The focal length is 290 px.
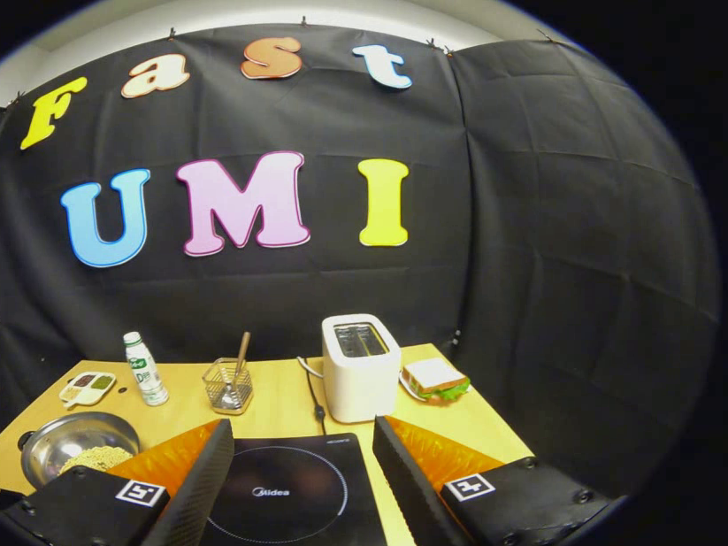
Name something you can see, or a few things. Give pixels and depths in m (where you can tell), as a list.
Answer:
- pot (77, 441)
- cooktop (285, 494): 0.245 m
- sandwich (435, 379): 0.542 m

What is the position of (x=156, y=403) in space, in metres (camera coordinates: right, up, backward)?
(-0.464, -0.339, -0.454)

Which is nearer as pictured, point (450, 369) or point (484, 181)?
point (450, 369)

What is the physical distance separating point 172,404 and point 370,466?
473mm

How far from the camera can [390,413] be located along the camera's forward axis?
0.484m

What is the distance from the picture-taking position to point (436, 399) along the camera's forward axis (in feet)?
1.687

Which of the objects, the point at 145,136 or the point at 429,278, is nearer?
the point at 145,136

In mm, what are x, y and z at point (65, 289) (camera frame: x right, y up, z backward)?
(-980, -32, -541)

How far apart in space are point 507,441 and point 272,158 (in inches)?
37.80

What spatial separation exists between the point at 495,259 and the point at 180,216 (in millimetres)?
1032

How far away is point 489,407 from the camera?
489 mm

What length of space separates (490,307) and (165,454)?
3.399ft

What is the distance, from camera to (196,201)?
68.7 cm

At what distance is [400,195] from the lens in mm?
892

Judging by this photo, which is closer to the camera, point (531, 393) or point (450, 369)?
point (450, 369)

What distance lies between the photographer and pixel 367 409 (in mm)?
461

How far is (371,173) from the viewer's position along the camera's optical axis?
33.31 inches

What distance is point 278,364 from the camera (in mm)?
712
